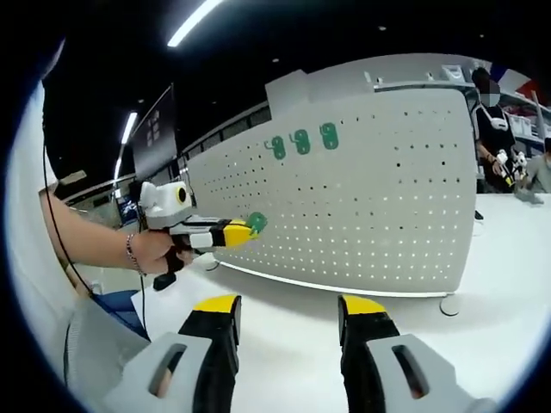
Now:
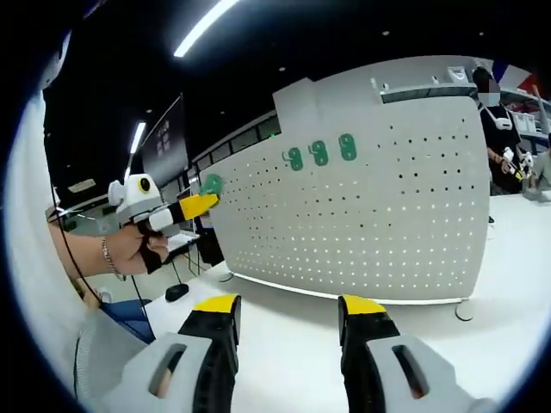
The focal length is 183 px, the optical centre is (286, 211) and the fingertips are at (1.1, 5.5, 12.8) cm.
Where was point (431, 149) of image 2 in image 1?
[417, 140]
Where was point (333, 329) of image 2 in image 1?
[324, 320]
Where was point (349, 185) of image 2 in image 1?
[333, 174]
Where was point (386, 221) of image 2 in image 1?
[371, 211]
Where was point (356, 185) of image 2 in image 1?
[340, 174]
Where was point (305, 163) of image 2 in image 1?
[287, 152]
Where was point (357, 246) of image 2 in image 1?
[342, 235]
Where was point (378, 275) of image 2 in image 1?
[360, 265]
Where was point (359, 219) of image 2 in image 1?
[344, 209]
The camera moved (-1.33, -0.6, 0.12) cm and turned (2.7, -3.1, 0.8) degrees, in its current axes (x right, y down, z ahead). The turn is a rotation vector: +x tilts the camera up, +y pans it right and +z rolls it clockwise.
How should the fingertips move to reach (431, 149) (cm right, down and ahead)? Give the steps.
In image 1: (417, 140)
Lens distortion: too large to triangulate
Depth ≈ 19.5 cm
Right of the camera ≈ 21.7 cm
Down from the camera ≈ -9.3 cm
From the fingertips = (right, down, depth) − fingertips = (21.7, -9.3, 19.5) − (1.1, 5.5, 12.8) = (20.6, -14.8, 6.7) cm
Between the fingers? no
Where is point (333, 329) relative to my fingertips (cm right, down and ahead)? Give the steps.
In image 1: (324, 320)
Lens distortion: too large to triangulate
Depth ≈ 28.7 cm
Right of the camera ≈ 9.1 cm
Down from the camera ≈ 22.5 cm
From the fingertips = (right, down, depth) − fingertips = (9.1, 22.5, 28.7) − (1.1, 5.5, 12.8) = (8.0, 17.0, 15.9) cm
Between the fingers? no
